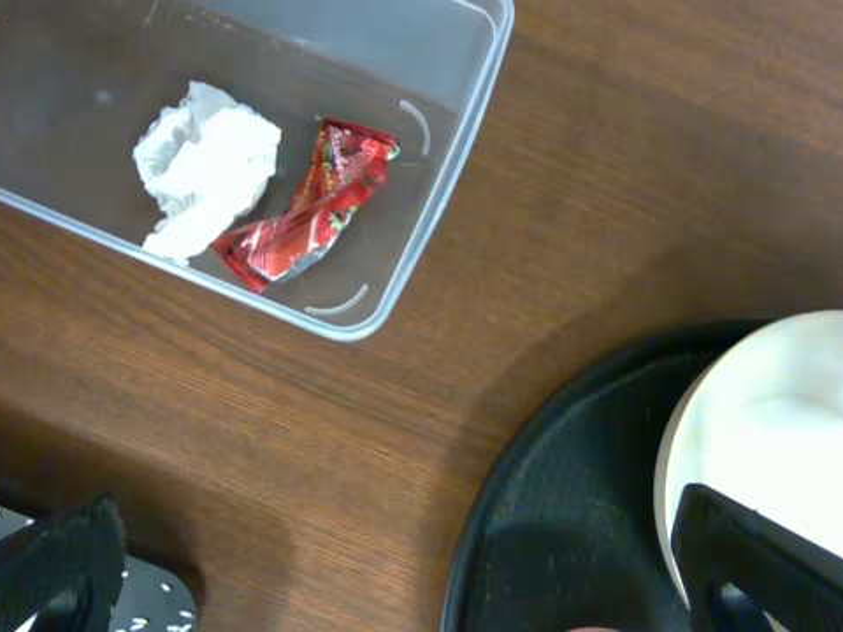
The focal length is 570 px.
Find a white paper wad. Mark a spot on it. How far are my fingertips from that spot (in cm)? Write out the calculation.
Where the fingertips would meet: at (397, 519), depth ~ 9.5 cm
White paper wad: at (206, 157), depth ~ 31.0 cm
Ahead = object depth - fingertip depth = 31.0 - 9.5 = 21.5 cm
Right of the fingertips ~ -10.7 cm
Down from the fingertips ~ -12.1 cm
Distance = sqrt(ahead**2 + right**2 + down**2) = sqrt(21.5**2 + (-10.7)**2 + (-12.1)**2) = 26.9 cm
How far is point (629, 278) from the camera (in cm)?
34.4
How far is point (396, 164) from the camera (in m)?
0.348
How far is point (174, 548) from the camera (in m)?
0.302
